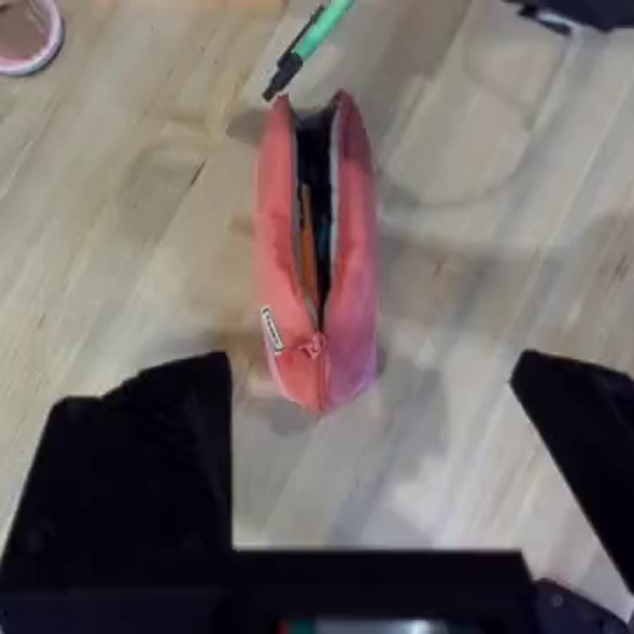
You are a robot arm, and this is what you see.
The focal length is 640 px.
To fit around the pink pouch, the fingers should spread 8.4cm.
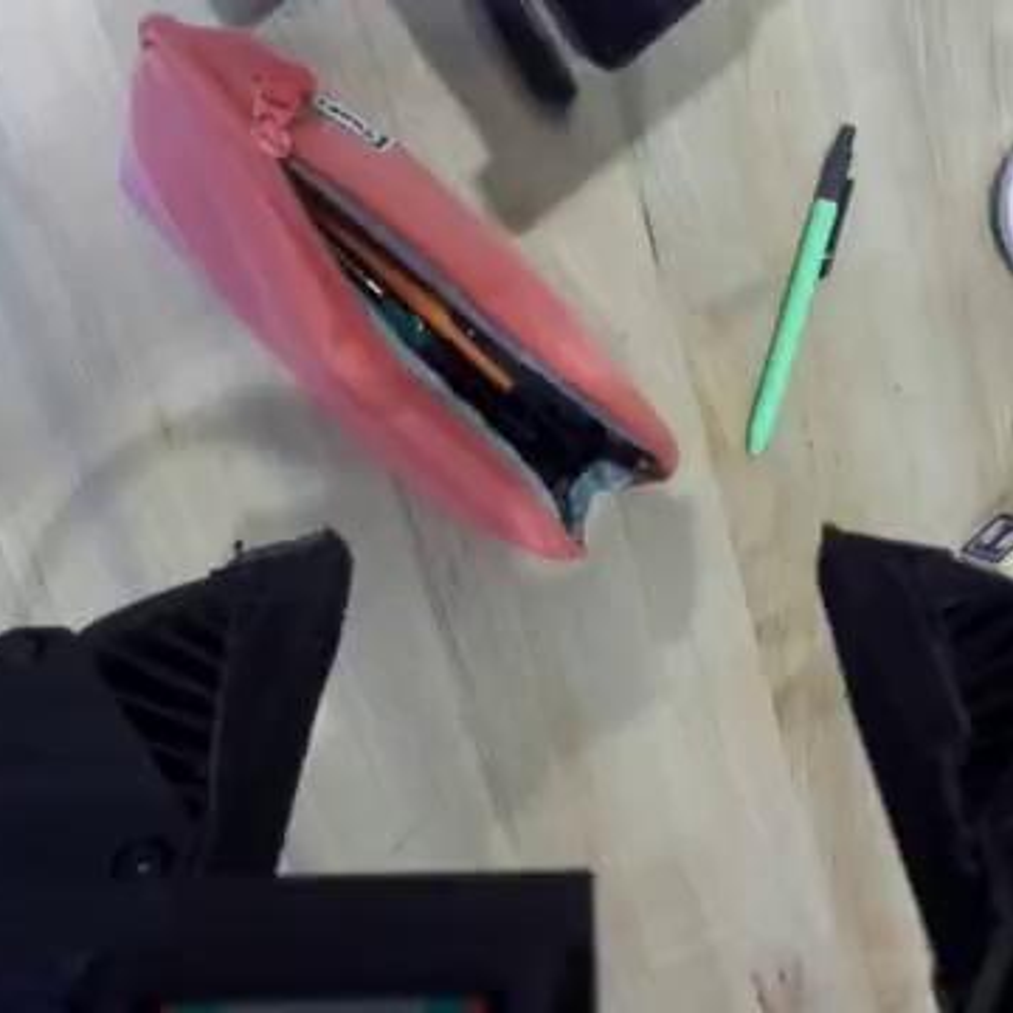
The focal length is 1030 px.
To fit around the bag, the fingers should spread 8.4cm.
